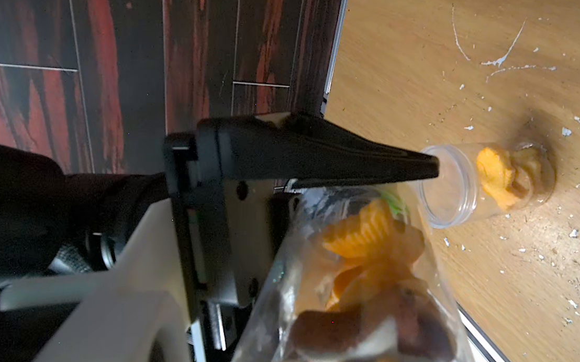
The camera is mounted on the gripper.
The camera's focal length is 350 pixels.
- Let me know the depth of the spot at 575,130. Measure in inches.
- 10.9 in
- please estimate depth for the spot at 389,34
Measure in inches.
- 19.4 in
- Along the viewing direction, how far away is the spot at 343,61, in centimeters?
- 60.0 cm
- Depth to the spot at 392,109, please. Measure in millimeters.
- 492 mm
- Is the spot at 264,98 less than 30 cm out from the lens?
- No
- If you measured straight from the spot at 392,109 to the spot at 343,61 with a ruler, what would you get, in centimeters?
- 15.3 cm
